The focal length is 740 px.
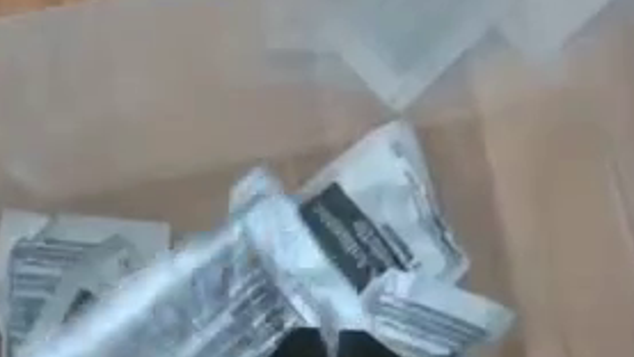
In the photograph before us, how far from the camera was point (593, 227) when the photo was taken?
0.235 meters

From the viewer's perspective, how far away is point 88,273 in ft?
0.708

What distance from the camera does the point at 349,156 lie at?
0.738ft

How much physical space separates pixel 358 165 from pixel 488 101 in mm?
54

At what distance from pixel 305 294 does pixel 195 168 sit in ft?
0.196

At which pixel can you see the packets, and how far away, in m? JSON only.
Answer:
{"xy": [392, 264], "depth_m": 0.212}

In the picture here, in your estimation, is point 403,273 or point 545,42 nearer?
point 403,273

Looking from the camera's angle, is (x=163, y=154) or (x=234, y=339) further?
(x=163, y=154)

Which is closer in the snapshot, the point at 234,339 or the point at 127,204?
the point at 234,339

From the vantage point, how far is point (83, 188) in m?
0.239

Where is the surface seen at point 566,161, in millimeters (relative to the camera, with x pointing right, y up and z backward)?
(79, 5, -241)

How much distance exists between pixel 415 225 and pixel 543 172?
0.052 meters

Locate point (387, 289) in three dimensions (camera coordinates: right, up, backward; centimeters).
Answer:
(2.0, -3.2, -20.9)

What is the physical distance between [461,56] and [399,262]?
7.6 centimetres

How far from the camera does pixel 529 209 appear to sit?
0.776ft

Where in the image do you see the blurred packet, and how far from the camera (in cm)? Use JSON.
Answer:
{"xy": [186, 296], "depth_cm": 21.0}

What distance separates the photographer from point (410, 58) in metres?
0.243

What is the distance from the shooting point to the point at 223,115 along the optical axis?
24.5cm

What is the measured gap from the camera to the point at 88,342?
0.678 feet
